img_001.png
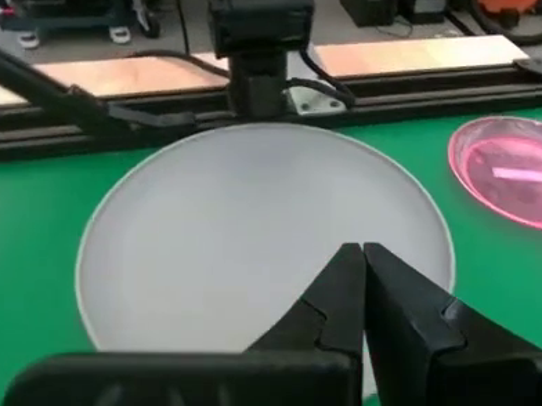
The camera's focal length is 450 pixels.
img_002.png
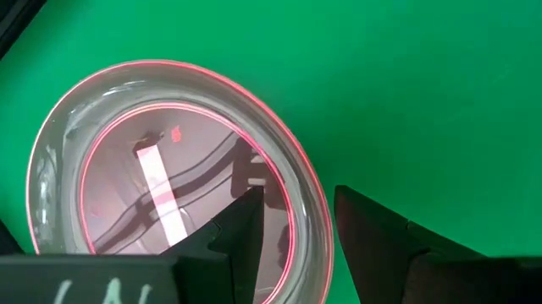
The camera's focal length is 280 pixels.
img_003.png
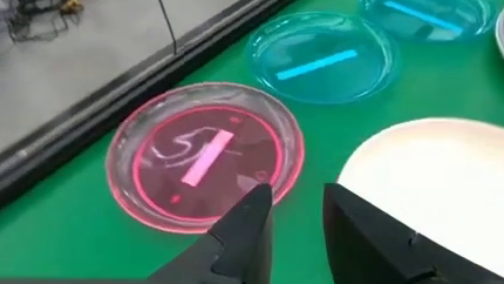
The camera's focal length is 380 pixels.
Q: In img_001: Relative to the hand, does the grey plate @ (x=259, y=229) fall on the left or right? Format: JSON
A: {"result": "left"}
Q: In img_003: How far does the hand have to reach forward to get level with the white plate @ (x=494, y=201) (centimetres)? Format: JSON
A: {"result_cm": 14.6}
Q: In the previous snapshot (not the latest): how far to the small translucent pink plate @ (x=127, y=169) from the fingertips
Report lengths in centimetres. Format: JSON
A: {"result_cm": 9.7}
